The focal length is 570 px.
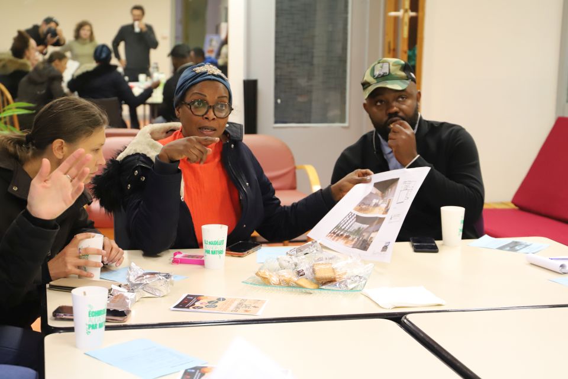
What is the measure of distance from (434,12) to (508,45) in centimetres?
70

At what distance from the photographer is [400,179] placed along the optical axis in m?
1.82

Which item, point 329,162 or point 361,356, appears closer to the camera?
point 361,356

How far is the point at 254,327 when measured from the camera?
3.88ft

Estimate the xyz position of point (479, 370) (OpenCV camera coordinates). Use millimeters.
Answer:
(337, 312, 983)

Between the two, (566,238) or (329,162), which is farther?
(329,162)

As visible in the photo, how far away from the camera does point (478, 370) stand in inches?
38.7

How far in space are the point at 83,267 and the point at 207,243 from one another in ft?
1.09

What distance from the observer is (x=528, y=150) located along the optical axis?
492 centimetres

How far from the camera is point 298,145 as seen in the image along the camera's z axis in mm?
5559

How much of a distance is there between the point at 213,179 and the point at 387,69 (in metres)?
0.83

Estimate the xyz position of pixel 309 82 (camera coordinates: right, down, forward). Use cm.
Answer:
(25, -104, 556)

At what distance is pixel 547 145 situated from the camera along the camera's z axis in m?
3.32

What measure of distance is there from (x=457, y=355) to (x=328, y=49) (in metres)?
4.79

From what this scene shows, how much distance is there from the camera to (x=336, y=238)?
182 cm

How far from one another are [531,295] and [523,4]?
3990mm

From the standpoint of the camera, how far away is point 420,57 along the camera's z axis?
4367 millimetres

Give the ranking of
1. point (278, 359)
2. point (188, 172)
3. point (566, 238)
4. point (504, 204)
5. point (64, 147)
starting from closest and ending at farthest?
point (278, 359) < point (64, 147) < point (188, 172) < point (566, 238) < point (504, 204)

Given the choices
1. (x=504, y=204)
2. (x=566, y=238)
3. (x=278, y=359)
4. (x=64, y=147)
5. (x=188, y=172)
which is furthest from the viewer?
(x=504, y=204)

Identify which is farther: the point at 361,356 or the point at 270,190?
the point at 270,190

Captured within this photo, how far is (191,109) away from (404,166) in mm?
849

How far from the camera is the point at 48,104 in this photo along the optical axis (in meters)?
1.71

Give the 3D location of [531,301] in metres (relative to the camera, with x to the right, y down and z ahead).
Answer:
(0.59, 0.27, 1.36)
